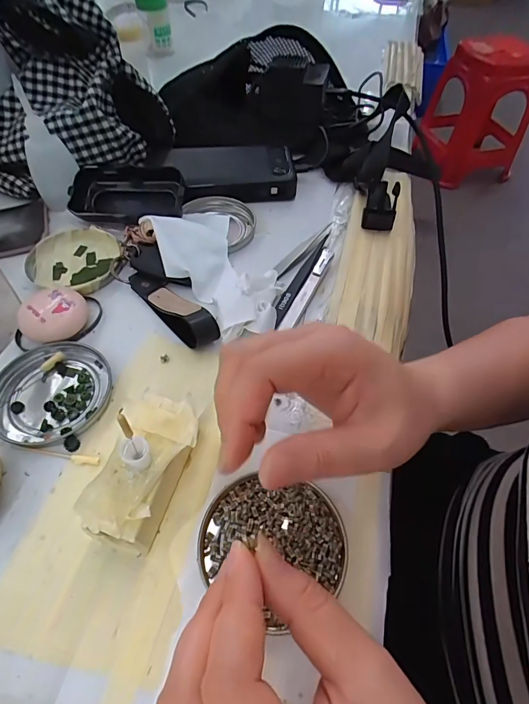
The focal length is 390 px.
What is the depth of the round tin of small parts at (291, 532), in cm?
21.8
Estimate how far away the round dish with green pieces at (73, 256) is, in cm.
34.7
